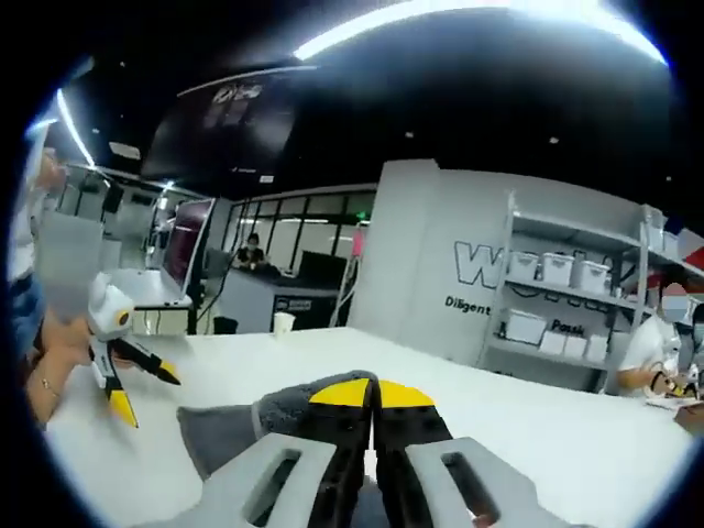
Between pixel (411, 193) and pixel (263, 300), the one that lies farther from the camera is pixel (411, 193).
Of pixel (318, 255) and pixel (301, 306), the one sitting further away is pixel (318, 255).
A string stretched from pixel (481, 220) to pixel (196, 294) would measure 2.71 meters.
Pixel (257, 348) sits 0.62 meters from the camera.
